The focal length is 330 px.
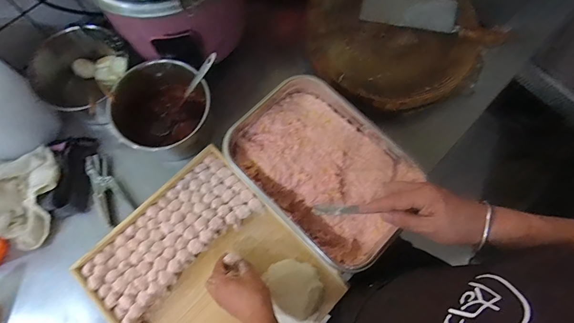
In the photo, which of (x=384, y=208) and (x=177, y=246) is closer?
(x=384, y=208)

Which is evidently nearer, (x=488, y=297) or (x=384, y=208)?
(x=488, y=297)

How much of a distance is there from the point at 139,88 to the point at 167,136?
11.4 cm

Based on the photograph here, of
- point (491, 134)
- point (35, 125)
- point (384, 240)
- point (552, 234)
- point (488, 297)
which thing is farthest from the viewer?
point (491, 134)

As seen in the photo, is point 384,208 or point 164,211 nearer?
point 384,208

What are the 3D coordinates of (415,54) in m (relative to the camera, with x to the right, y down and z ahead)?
(0.284, -0.238, 0.724)

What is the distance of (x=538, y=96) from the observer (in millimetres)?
1056

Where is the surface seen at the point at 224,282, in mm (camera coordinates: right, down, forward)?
(-105, 204, 549)

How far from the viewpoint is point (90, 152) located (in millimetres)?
702

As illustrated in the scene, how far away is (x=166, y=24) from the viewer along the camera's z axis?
62.8 cm

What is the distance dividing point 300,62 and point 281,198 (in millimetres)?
374

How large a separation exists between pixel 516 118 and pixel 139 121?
134.0cm

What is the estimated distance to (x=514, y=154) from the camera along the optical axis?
1.464m

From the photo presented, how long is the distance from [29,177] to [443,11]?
36.11 inches

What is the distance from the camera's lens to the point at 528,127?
1283mm

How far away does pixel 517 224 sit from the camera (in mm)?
396

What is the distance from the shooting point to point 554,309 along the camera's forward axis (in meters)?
0.297

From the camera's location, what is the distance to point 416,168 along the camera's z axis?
60.1 cm

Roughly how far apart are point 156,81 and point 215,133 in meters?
0.167

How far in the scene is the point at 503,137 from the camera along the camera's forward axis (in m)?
1.417

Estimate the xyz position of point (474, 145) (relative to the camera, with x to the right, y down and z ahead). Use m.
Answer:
(0.884, -0.078, 1.546)

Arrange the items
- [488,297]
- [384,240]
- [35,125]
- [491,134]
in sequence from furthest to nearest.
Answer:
1. [491,134]
2. [35,125]
3. [384,240]
4. [488,297]

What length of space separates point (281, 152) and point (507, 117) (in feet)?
3.655
